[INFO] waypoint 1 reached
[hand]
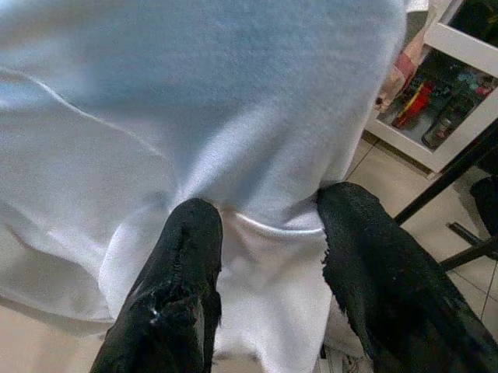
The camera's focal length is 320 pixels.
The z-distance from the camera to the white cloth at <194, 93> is 3.0 inches.
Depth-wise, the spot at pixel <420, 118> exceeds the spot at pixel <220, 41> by 35.0 inches.
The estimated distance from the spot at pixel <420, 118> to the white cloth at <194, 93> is 41.2 inches.
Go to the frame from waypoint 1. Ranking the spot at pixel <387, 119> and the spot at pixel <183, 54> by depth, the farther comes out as the spot at pixel <387, 119>.
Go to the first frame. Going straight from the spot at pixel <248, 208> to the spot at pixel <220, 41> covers 2.1 inches.
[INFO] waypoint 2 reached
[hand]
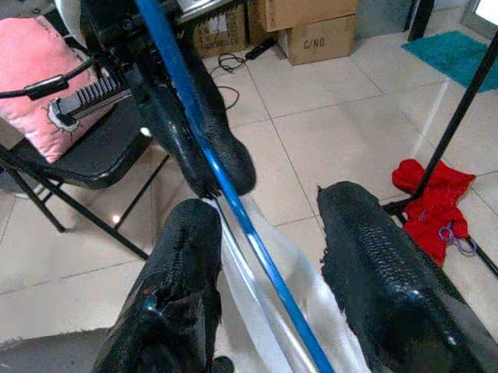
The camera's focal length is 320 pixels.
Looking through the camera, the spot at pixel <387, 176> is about 41.9 inches away.
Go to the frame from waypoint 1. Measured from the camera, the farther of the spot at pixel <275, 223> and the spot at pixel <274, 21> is the spot at pixel <275, 223>.
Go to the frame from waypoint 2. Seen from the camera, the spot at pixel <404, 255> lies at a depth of 2.4 inches.
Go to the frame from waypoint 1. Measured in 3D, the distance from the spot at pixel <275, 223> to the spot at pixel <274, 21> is 2.3 inches.
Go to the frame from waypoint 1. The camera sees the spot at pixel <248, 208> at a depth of 4.0 inches.
